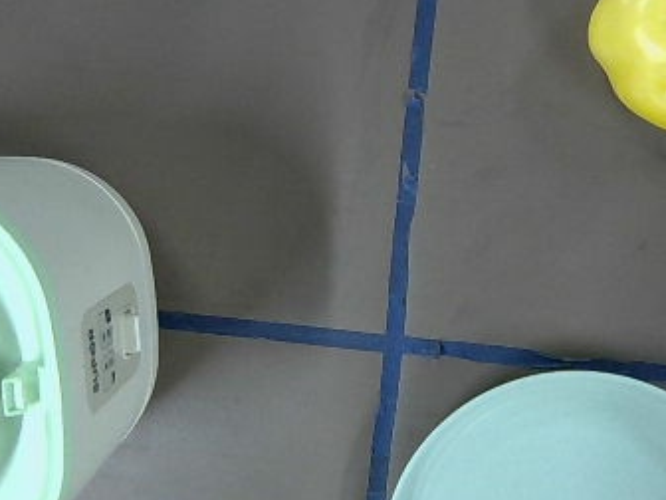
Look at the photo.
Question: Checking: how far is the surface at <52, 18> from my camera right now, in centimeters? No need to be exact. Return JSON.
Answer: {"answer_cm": 49}

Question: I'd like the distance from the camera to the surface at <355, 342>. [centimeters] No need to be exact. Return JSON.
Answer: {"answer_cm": 50}

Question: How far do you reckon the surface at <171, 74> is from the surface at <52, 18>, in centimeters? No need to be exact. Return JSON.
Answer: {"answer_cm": 7}

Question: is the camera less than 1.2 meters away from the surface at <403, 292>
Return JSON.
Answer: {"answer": true}

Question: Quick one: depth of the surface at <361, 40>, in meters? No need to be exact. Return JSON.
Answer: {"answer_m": 0.47}

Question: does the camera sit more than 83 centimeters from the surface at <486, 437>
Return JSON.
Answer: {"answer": false}

